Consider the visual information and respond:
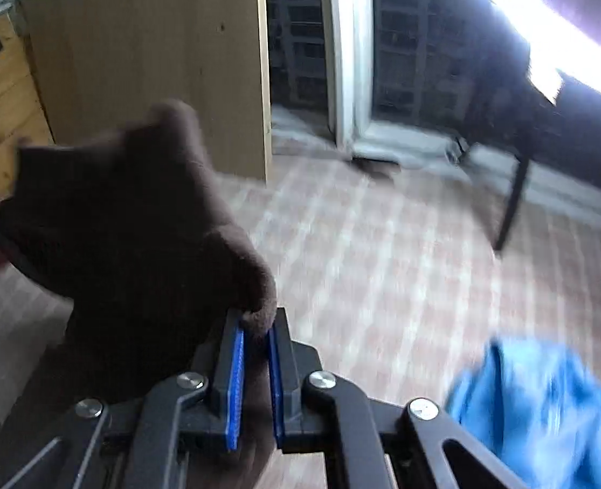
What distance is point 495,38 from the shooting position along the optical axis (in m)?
0.297

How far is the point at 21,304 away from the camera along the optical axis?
1.024 feet

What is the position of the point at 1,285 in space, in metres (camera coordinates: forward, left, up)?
(0.331, 0.427, -0.068)

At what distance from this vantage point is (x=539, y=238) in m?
0.329

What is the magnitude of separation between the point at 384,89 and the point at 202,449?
46.7cm

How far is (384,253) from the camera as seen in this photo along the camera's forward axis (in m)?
0.343

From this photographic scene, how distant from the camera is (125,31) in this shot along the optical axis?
0.358 m

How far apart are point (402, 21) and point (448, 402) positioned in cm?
42.2

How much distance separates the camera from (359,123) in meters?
0.443

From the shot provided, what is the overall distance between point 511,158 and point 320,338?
0.368m

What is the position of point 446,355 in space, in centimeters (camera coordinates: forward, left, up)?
(25.8, -12.9, -9.7)

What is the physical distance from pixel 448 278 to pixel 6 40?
0.859 meters

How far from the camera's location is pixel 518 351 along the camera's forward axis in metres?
0.227

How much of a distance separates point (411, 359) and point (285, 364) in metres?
0.217

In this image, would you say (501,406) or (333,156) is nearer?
(501,406)

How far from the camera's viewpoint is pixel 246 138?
15.82 inches

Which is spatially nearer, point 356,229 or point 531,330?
point 531,330

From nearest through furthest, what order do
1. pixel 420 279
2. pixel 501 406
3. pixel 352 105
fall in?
pixel 501 406
pixel 420 279
pixel 352 105

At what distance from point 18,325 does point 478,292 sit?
528mm

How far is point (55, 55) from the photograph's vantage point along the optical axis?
0.423 metres

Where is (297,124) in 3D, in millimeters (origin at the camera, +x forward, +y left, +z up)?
(500, 2, 189)

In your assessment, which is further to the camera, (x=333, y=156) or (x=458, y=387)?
(x=333, y=156)

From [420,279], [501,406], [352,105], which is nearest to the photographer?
[501,406]
